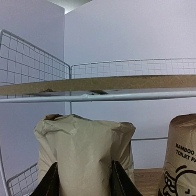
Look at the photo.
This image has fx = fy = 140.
Question: Quick one: fingertip distance to the upright beige roll seen at [85, 143] in centimetres? Answer in JSON.
Answer: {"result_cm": 3.0}

